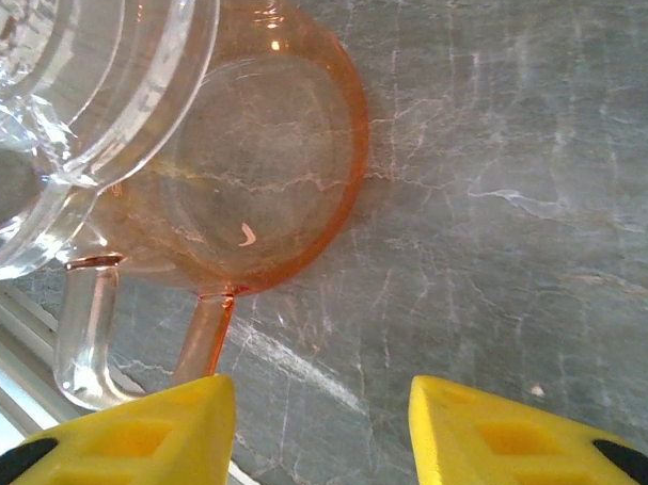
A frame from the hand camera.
point (174, 389) depth: 0.082m
point (358, 25) distance from lens: 0.148m
point (283, 389) depth (from camera): 0.147m
